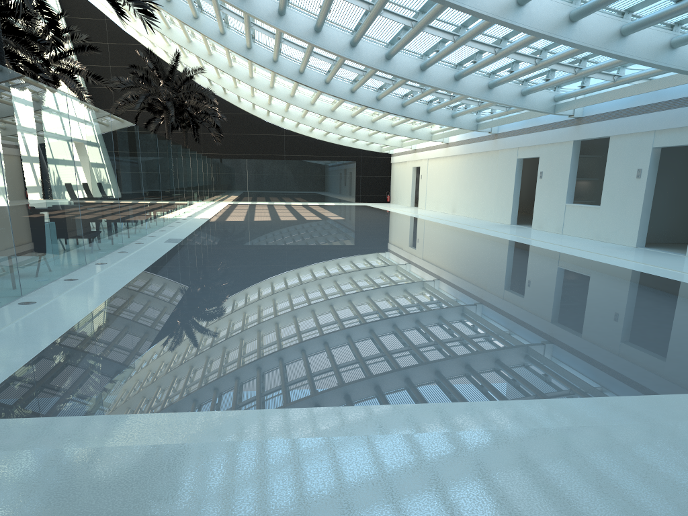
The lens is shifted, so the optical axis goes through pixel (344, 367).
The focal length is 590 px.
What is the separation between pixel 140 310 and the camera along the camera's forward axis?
6826 mm

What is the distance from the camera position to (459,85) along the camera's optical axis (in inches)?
612

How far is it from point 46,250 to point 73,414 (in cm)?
526

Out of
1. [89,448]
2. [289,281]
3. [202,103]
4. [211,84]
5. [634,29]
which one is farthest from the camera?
[211,84]

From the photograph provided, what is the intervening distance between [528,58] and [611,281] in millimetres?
6439

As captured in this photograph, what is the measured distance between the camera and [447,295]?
797 centimetres

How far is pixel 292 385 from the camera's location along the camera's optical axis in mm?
4403

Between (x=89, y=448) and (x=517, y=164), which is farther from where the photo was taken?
(x=517, y=164)

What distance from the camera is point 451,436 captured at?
3.45m

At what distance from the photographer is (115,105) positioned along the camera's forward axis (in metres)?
26.1

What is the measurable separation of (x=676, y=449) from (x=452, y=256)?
937 centimetres

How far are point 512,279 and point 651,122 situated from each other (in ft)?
23.4

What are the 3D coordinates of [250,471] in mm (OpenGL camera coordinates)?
(-477, -535, -3004)

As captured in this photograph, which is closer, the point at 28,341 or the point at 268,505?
the point at 268,505

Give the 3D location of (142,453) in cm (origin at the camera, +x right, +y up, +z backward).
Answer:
(-109, -47, -318)

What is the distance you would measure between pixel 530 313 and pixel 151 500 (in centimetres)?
542

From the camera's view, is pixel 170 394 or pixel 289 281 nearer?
pixel 170 394

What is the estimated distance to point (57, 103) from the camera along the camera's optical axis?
8.68 meters

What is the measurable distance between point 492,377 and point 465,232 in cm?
1457

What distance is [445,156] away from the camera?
28438 millimetres

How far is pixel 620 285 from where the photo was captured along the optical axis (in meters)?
9.04

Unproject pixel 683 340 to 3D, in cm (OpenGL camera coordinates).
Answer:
(340, 27, -587)

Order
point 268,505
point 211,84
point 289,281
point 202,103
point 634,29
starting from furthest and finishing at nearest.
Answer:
point 211,84 > point 202,103 > point 634,29 > point 289,281 > point 268,505
